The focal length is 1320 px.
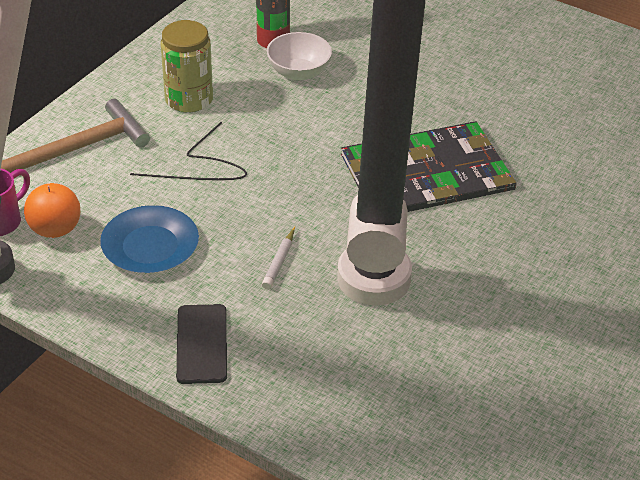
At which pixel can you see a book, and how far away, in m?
(446, 166), 2.114 m

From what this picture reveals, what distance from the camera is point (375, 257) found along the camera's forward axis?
184.9 centimetres

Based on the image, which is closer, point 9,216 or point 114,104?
point 9,216

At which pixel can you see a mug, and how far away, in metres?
[11, 199], 1.971 metres

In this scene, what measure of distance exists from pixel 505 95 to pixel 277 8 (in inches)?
16.74

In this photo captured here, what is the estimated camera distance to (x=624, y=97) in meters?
2.278

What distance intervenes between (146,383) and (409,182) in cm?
55.6

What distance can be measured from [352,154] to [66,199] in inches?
18.50

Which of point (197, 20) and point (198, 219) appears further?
point (197, 20)

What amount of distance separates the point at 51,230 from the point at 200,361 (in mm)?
329

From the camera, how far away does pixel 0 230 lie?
1990 mm

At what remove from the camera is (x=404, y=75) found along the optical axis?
5.414ft

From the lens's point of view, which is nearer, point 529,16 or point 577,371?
point 577,371

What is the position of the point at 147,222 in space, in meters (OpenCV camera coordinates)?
(-0.264, -0.027, 2.016)

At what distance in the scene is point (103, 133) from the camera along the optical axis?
84.65 inches

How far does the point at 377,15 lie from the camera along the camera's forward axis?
1.603m

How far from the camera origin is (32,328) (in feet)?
6.111

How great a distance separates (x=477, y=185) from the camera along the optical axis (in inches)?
81.97

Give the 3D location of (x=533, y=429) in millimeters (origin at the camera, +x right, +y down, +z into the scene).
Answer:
(284, 252, 1750)
